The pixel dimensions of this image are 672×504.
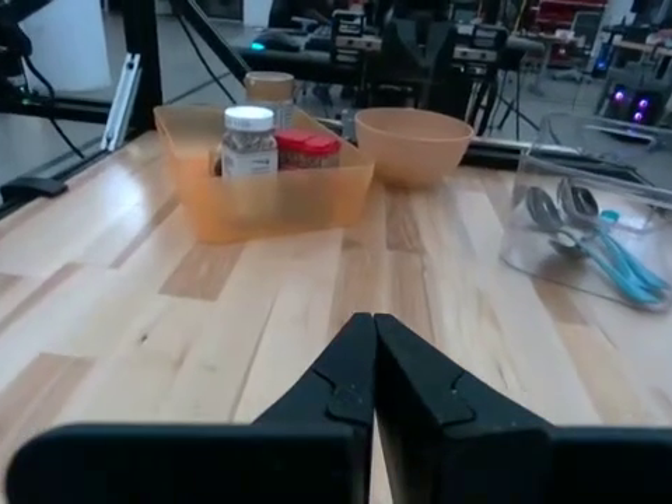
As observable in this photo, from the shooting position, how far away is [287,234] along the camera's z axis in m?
0.450

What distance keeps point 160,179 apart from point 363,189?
9.86 inches

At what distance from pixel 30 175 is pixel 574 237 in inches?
22.51

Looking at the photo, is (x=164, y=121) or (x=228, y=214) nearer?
(x=228, y=214)

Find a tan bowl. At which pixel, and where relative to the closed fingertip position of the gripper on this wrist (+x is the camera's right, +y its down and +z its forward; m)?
(415,144), offset (0.081, -0.142, 0.415)

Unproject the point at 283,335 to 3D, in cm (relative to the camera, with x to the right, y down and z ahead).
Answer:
(-3.7, 5.9, 32.1)

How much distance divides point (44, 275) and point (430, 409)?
1.245 feet

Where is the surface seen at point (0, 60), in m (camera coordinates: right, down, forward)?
(-0.509, -0.290, 0.682)

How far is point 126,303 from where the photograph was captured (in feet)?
1.099

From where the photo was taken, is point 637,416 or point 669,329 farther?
point 669,329

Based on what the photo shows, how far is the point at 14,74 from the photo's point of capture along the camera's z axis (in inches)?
27.82

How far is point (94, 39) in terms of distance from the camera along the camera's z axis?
384.6cm

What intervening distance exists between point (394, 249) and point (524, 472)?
1.337ft

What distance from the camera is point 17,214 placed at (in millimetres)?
435

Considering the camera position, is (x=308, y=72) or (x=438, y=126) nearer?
(x=438, y=126)

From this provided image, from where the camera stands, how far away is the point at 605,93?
424.4 cm

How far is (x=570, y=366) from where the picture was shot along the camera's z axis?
32.3 cm

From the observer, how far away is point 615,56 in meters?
4.239
